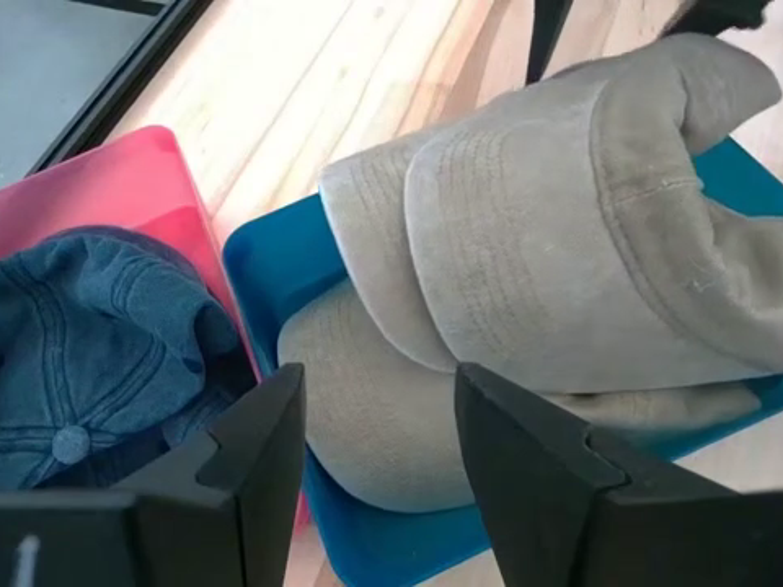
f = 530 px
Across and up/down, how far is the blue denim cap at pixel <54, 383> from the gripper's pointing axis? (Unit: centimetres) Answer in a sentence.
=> You'd move 15.1 centimeters left and 7.4 centimeters down.
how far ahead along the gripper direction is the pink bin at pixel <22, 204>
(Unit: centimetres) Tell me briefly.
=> About 23.5 centimeters.
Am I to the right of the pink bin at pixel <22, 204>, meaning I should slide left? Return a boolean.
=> True
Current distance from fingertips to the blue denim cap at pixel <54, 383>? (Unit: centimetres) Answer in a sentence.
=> It's 21.6 centimeters.
